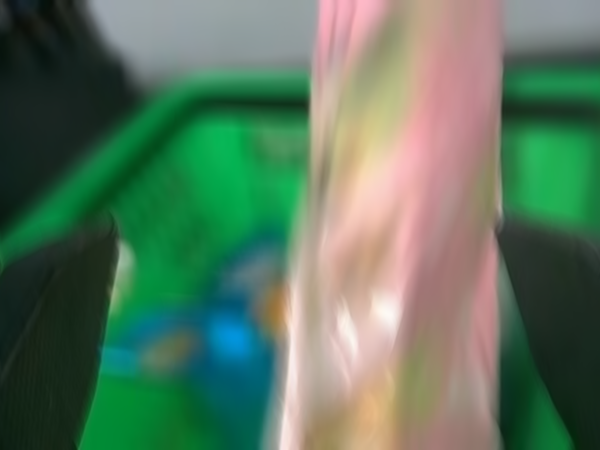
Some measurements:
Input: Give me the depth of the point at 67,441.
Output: 7.7cm
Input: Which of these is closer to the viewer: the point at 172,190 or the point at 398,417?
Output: the point at 398,417
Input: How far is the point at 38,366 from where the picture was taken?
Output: 6.7cm
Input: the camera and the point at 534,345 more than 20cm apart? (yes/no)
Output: no
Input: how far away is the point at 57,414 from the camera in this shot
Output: 7.3cm
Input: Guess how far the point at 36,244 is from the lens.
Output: 8.1cm
